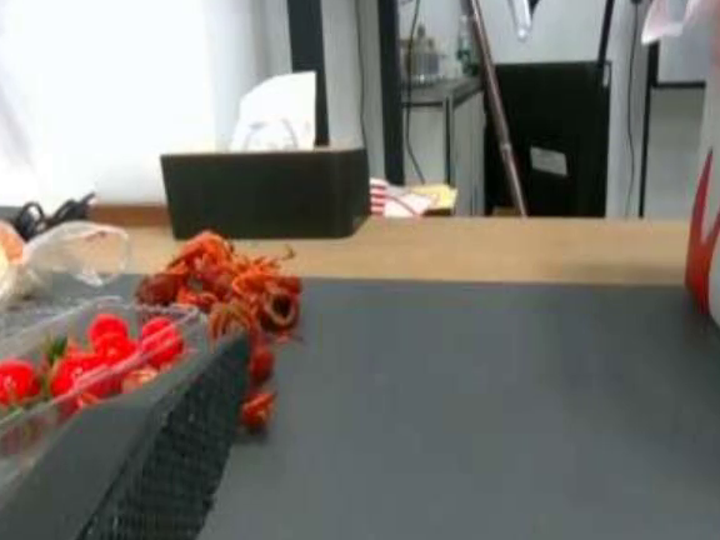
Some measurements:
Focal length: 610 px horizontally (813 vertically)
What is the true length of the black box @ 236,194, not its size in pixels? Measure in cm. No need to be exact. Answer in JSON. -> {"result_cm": 25}
